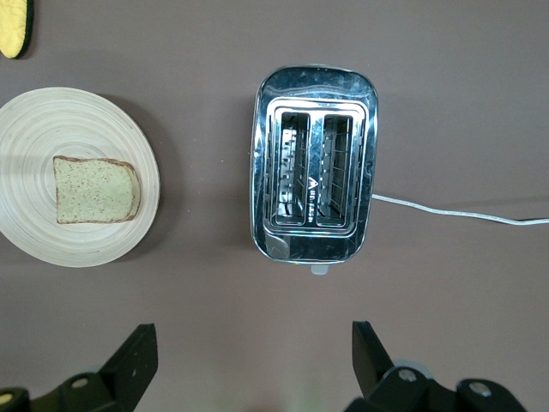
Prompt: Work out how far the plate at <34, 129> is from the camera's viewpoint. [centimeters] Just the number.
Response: 54.8

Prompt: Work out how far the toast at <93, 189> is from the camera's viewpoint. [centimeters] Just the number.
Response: 56.2

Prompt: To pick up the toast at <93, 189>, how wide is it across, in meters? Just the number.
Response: 0.145

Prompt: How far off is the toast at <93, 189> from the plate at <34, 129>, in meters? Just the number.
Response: 0.137

